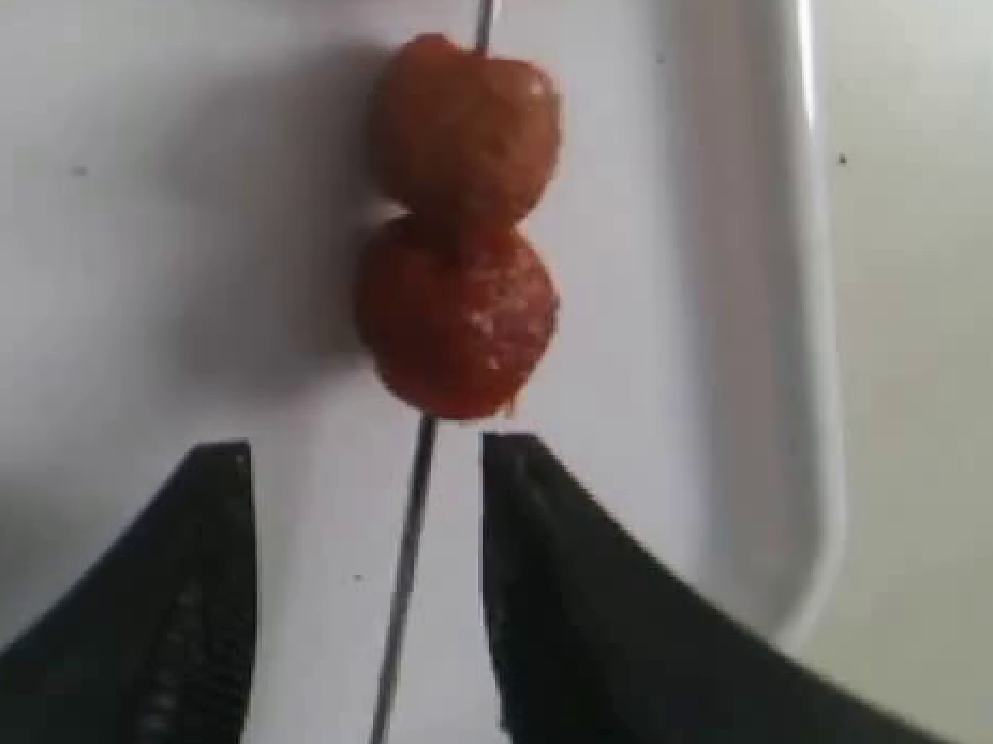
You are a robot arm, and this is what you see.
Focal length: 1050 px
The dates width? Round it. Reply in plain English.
My estimate is 1 inch.
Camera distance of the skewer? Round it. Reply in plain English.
Roughly 6 inches from the viewpoint.
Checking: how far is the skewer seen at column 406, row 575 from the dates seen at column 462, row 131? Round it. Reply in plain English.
3 inches or so.
